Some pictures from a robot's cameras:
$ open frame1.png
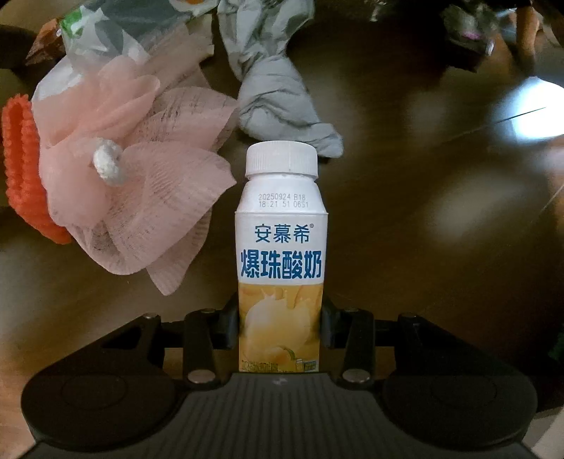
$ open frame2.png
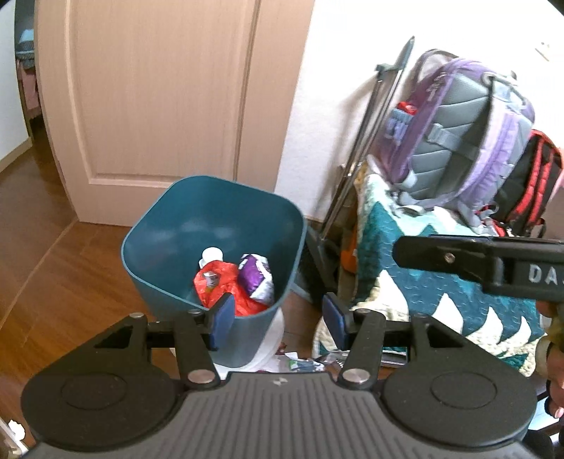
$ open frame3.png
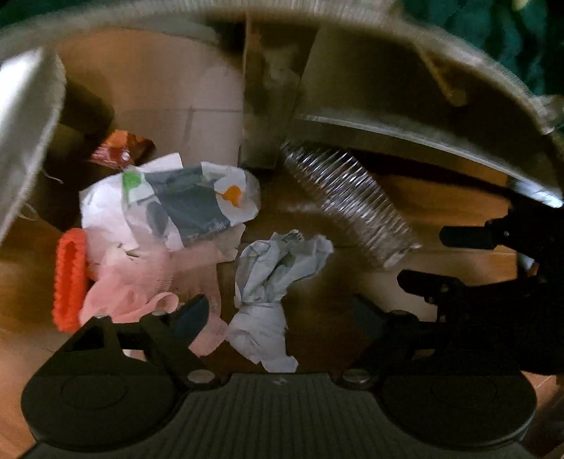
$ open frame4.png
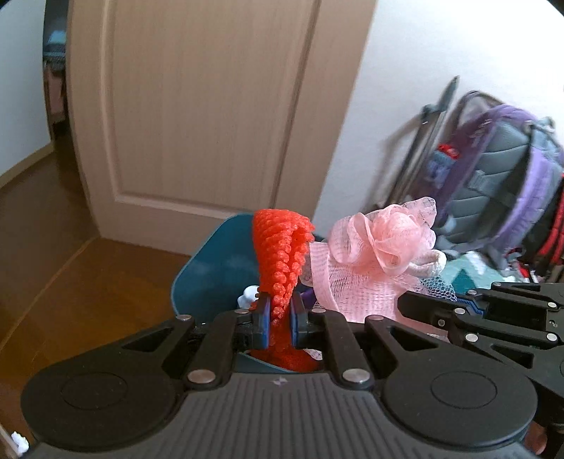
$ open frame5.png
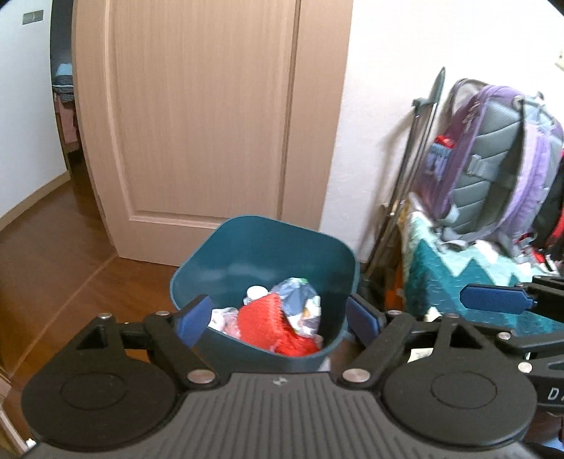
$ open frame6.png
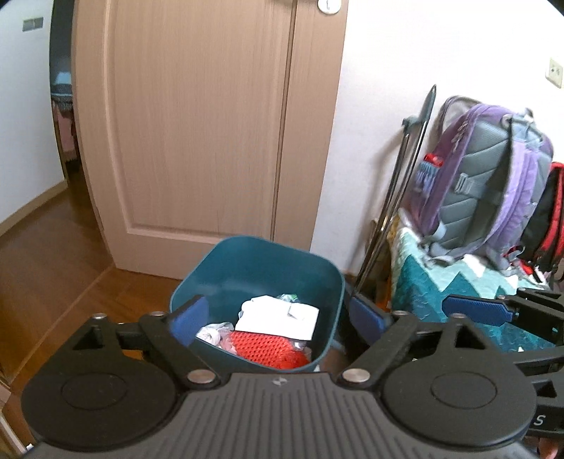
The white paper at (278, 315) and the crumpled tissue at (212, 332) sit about 0.127 m from each other.
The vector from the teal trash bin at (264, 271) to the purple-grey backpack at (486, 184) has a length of 0.554 m.
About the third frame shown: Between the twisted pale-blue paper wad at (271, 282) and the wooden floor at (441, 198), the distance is 0.220 m.
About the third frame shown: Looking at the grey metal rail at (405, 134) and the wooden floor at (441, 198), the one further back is the wooden floor.
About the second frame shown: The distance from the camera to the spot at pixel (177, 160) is 0.727 m.
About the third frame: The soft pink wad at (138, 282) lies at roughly 0.178 m from the camera.
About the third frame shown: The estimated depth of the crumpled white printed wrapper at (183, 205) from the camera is 0.200 m.
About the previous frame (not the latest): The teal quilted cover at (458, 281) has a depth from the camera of 0.460 m.
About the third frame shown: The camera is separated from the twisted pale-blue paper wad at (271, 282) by 0.204 m.
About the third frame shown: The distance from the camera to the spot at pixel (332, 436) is 0.039 m.
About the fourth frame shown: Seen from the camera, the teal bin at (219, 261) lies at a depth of 0.436 m.
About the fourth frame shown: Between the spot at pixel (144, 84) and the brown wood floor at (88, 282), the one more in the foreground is the spot at pixel (144, 84).
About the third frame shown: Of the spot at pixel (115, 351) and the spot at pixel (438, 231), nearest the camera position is the spot at pixel (115, 351).
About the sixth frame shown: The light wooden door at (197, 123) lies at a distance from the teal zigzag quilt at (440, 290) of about 0.734 m.
